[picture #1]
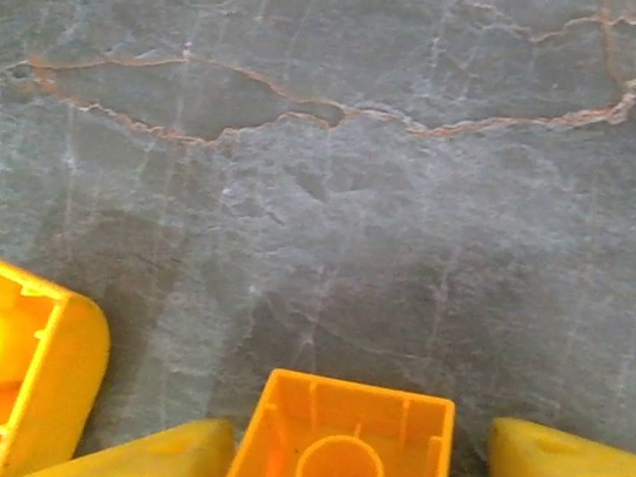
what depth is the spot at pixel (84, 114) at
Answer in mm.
about 120 millimeters
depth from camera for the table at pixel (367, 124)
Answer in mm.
about 105 millimeters
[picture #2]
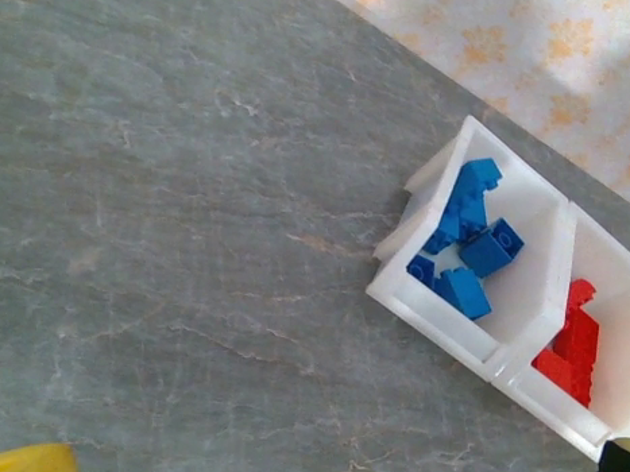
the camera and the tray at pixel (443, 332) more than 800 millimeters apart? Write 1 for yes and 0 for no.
0
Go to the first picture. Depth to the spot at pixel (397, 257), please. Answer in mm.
about 100 millimeters
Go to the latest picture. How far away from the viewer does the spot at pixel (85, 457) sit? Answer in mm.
about 266 millimeters
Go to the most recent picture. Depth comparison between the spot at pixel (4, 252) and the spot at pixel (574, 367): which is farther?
the spot at pixel (574, 367)
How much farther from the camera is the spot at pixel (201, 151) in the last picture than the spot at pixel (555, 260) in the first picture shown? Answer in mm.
304 millimeters
